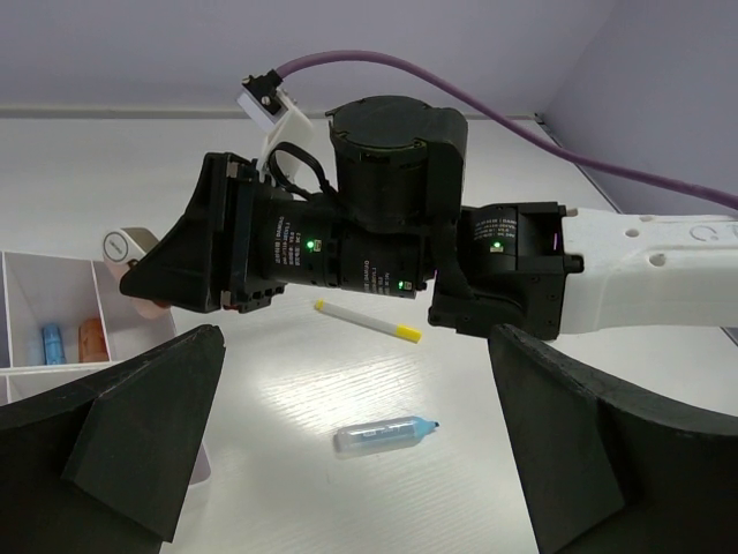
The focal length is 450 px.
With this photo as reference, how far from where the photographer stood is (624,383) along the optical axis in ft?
0.303

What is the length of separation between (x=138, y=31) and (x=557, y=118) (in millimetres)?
806

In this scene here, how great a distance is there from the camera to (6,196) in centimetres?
45.7

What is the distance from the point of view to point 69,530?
7.8 cm

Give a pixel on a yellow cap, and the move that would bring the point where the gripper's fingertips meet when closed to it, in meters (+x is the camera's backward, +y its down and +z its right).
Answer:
(407, 334), offset (-0.356, 0.040, 0.045)

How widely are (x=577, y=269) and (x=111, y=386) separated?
22.4 cm

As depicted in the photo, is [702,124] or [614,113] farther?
[614,113]

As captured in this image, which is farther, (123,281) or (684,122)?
(684,122)

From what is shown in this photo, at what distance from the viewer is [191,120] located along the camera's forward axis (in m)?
0.612

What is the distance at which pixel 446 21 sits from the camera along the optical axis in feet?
2.320

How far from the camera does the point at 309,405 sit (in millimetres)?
426

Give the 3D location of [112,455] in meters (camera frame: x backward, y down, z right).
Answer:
(-0.089, 0.034, -0.052)

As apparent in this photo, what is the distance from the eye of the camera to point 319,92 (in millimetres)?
725

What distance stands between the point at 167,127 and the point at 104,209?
6.55 inches

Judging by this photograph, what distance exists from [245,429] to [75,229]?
0.900 ft

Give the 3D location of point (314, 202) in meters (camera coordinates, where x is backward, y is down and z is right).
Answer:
(-0.279, -0.050, -0.036)

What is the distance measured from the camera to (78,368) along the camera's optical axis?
287 mm

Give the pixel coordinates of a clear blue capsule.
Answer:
(386, 435)

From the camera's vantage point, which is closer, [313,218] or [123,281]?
[313,218]
